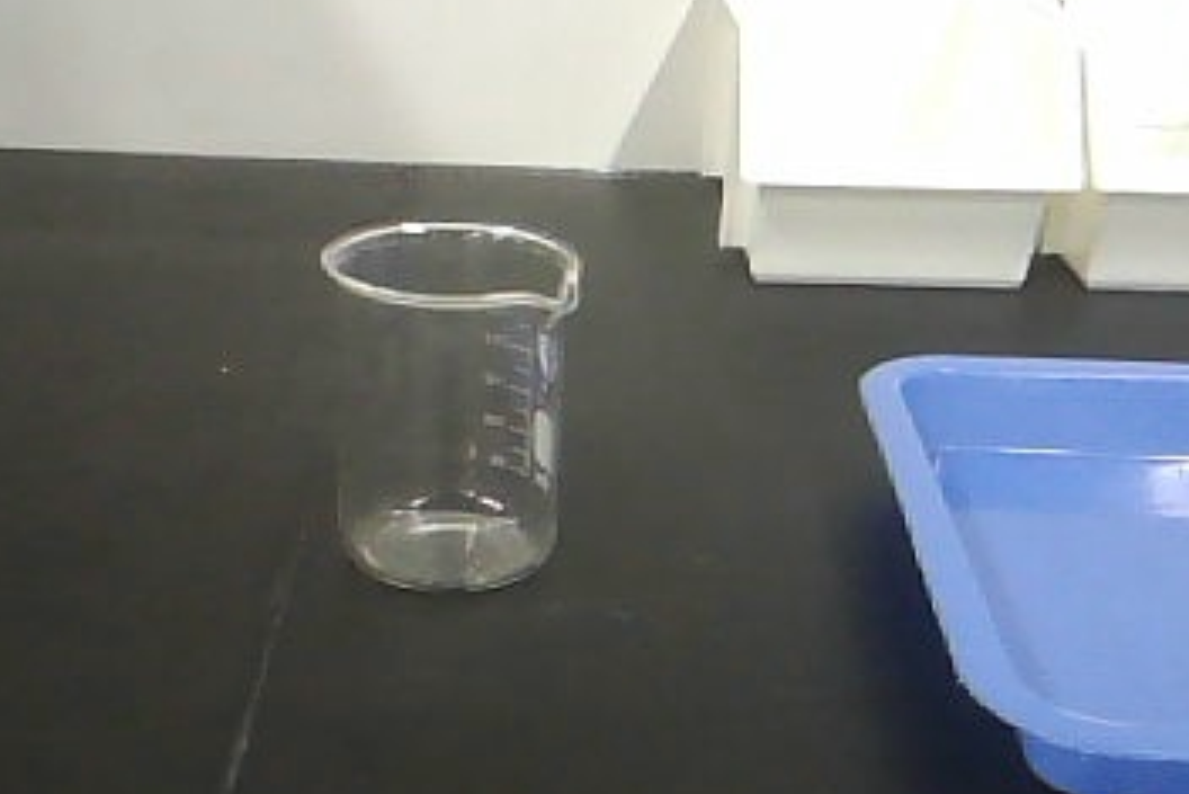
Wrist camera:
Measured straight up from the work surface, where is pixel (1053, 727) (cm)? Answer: Approx. 3.2 cm
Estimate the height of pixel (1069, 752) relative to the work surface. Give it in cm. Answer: Approx. 2.9 cm
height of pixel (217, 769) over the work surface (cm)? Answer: Approx. 0.0 cm
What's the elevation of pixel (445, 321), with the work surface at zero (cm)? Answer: Approx. 9.1 cm
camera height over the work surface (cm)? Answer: Approx. 25.1 cm
